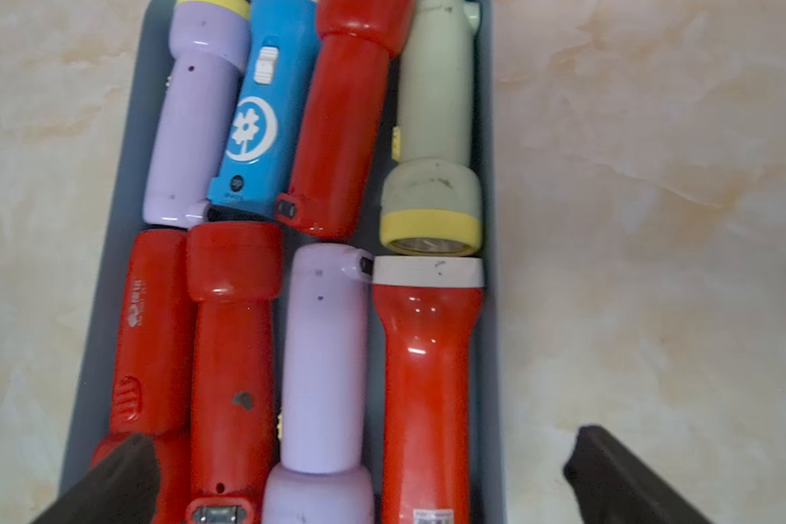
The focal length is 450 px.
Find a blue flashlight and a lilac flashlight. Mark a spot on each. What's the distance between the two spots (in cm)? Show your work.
Blue flashlight: at (250, 182), depth: about 21.7 cm
Lilac flashlight: at (209, 37), depth: about 22.9 cm
Gap in the image plane: about 7.3 cm
Depth gap = 22.9 - 21.7 = 1.2 cm
Distance = sqrt(gap in the image plane^2 + depth gap^2) = sqrt(7.3^2 + 1.2^2) = 7.4 cm
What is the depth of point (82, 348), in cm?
25.6
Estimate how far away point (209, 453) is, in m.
0.192
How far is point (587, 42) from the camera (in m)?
0.237
